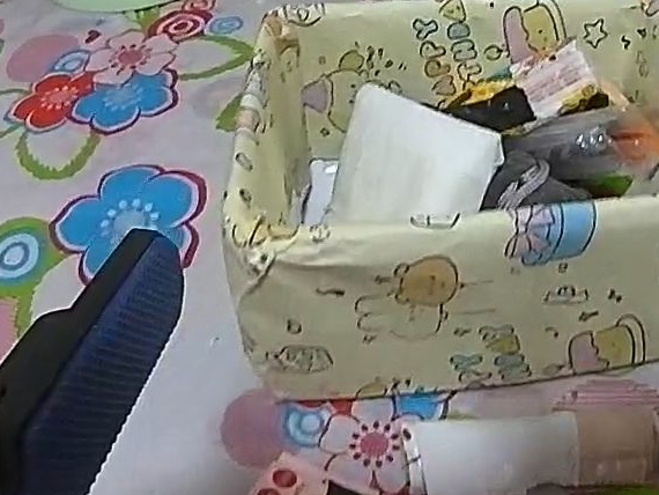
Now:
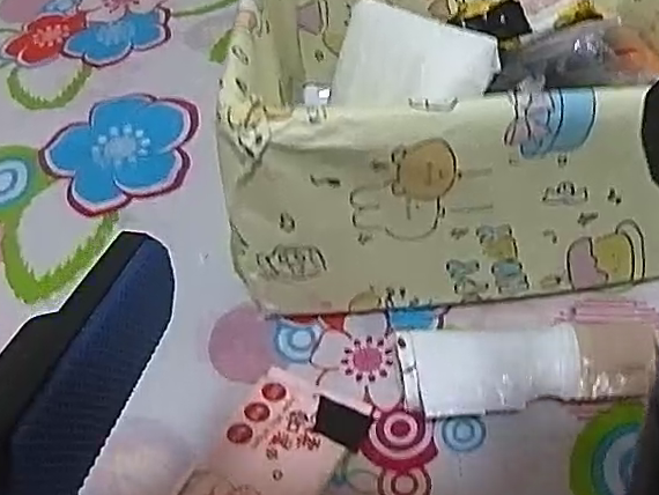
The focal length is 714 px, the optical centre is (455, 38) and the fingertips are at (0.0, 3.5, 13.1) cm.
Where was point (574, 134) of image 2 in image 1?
[574, 244]
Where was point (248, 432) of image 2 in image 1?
out of view
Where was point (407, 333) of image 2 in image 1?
[412, 422]
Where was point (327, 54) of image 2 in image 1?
[333, 131]
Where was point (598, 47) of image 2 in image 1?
[601, 142]
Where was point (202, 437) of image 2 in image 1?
out of view
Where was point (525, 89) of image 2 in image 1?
[528, 189]
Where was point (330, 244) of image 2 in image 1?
[336, 344]
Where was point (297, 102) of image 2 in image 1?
[303, 188]
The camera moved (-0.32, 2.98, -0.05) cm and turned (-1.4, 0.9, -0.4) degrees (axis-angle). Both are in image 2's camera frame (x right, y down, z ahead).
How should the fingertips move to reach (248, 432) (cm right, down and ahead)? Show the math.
In image 1: out of view, so can't triangulate
Depth ≈ 19.9 cm
Right of the camera ≈ -6.7 cm
Down from the camera ≈ 12.8 cm
From the fingertips = (right, down, depth) − fingertips = (-6.7, 12.8, 19.9) − (0.0, 3.5, 13.1) = (-6.7, 9.3, 6.8) cm
Between the fingers? no
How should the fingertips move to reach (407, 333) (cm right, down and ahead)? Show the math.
In image 1: (412, 422)
Lens distortion: too large to triangulate
Depth ≈ 22.7 cm
Right of the camera ≈ -1.6 cm
Down from the camera ≈ 10.0 cm
From the fingertips = (right, down, depth) − fingertips = (-1.6, 10.0, 22.7) − (0.0, 3.5, 13.1) = (-1.6, 6.5, 9.6) cm
Between the fingers? no
